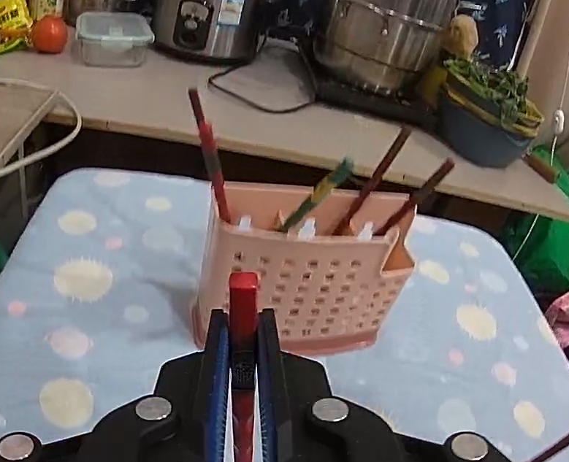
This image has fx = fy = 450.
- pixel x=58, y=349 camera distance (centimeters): 35.0
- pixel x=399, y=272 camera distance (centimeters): 38.7
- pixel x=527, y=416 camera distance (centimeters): 41.2
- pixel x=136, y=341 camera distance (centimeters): 38.5
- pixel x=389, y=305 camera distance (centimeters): 42.3
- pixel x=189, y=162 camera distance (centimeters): 69.9
